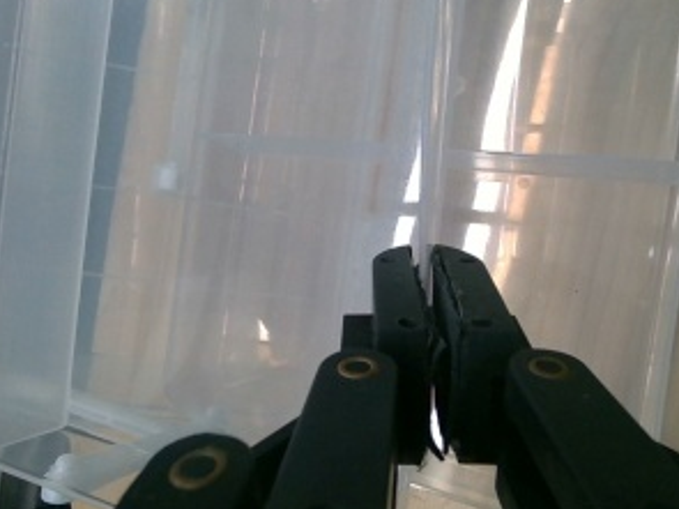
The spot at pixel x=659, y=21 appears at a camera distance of 24.9 cm.
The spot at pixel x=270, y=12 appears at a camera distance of 34.8 cm.
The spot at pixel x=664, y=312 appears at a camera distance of 24.7 cm.
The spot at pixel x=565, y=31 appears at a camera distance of 27.0 cm.
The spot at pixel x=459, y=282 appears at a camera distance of 9.5 cm.
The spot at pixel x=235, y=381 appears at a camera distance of 34.8 cm.
